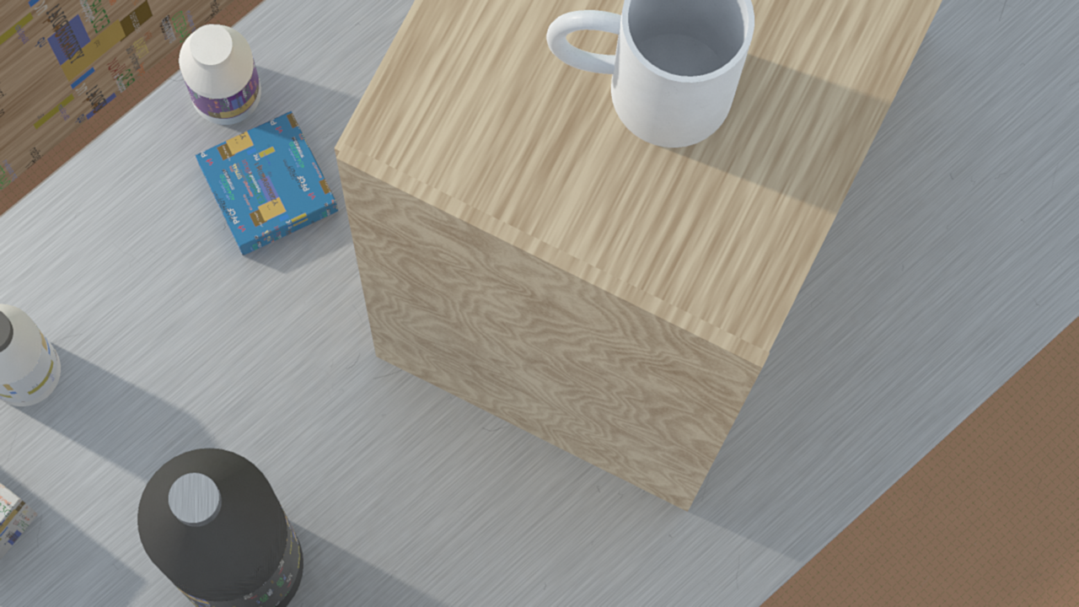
[request] Between the bottle at column 220, row 531 and the mug at column 672, row 50, how far is it?
[a] 0.21 meters [b] 0.83 meters [c] 0.42 meters [d] 0.11 meters
[reply] [c]
[request] Is the separation between pixel column 378, row 46 and the camera under 1 meter?
[a] Yes [b] No
[reply] [b]
[request] Give the depth of the mug at column 672, row 50 relative to the camera.
[a] 1.38 meters [b] 0.94 meters
[reply] [a]
